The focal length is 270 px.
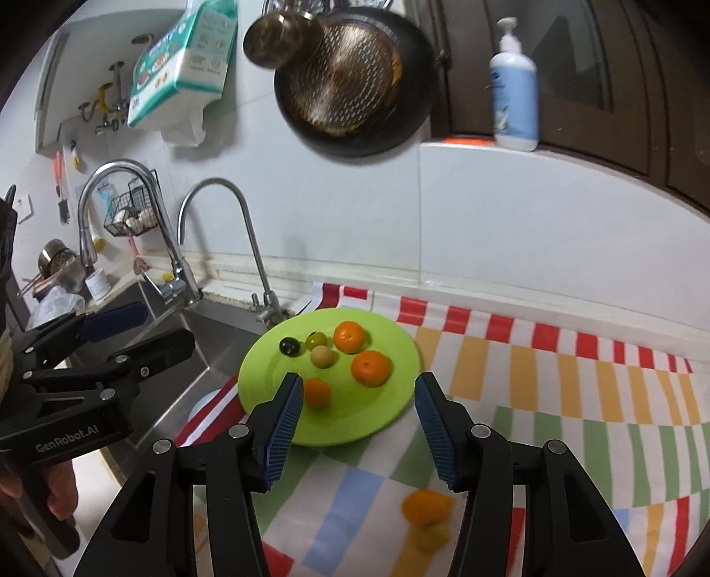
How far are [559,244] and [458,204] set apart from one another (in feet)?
0.486

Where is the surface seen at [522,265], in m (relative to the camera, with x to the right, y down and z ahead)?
(0.221, -0.055, 0.322)

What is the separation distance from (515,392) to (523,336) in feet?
0.330

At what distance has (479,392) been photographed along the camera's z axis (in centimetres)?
28.1

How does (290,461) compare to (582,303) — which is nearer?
(290,461)

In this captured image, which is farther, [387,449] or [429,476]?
[387,449]

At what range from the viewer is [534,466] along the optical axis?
0.197ft

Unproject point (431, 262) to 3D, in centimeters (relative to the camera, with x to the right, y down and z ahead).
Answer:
(10.3, -6.2, 38.0)

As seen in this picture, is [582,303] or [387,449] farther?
[582,303]

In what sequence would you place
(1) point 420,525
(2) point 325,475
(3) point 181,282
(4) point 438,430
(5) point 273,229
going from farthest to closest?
(3) point 181,282 → (5) point 273,229 → (2) point 325,475 → (1) point 420,525 → (4) point 438,430

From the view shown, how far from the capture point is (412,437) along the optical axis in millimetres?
246

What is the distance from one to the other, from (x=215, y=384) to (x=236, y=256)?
1.040 feet

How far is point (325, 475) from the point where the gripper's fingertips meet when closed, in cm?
15.6

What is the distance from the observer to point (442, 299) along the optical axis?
386 millimetres

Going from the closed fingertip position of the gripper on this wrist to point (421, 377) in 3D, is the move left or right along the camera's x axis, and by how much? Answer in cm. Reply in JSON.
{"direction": "right", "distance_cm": 2.5}

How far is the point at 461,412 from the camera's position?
87mm

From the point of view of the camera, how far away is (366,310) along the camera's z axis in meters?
0.431

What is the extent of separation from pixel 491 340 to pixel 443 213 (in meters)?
0.184

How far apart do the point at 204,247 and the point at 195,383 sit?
34.3cm

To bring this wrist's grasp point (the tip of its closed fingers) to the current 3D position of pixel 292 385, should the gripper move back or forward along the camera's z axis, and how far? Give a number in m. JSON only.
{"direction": "back", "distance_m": 0.024}

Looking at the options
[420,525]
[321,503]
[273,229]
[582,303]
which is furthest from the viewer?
[273,229]

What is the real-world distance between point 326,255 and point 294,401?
0.370m

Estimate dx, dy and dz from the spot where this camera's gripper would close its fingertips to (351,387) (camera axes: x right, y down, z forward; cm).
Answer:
(-1.0, 5.7, 17.3)

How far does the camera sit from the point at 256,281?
0.534m

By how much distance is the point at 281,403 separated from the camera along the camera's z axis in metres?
0.093

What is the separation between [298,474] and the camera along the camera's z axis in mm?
220

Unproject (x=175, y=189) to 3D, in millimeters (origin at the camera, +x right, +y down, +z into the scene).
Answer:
(-450, -283, 515)
